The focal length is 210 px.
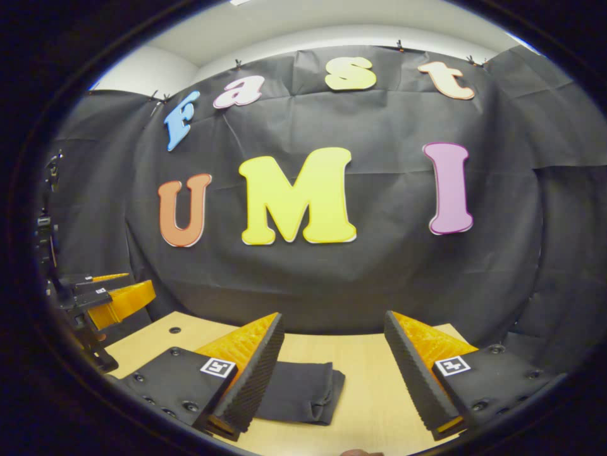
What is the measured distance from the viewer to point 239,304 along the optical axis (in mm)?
667

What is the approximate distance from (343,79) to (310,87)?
137 mm

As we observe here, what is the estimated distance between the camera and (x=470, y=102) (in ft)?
1.41

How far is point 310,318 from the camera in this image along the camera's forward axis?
0.63m

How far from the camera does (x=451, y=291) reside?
526 millimetres

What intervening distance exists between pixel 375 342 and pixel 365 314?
0.394 ft

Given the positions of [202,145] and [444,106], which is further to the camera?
[202,145]

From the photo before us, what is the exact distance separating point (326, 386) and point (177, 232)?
780mm

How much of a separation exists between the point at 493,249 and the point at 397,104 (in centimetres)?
69.3

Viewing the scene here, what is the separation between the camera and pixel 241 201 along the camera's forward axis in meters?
0.66

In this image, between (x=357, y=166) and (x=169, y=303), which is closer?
(x=357, y=166)

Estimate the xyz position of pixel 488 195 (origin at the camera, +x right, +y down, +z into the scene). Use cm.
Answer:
(61.1, -13.4, 46.1)

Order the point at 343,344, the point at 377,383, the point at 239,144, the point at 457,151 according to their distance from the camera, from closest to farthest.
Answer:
the point at 377,383 → the point at 457,151 → the point at 343,344 → the point at 239,144

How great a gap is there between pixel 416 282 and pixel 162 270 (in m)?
1.00

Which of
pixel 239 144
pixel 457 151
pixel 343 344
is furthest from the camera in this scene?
pixel 239 144

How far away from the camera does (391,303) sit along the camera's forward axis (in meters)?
0.58

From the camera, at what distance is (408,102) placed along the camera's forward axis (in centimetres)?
54.1

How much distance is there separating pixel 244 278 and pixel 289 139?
550mm

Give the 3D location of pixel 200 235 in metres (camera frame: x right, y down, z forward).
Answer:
(-0.392, 0.030, 0.694)

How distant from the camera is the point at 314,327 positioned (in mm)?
632

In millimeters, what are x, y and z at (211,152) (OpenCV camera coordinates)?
(-369, -331, 686)

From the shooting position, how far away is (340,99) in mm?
600

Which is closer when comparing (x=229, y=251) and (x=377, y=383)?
(x=377, y=383)
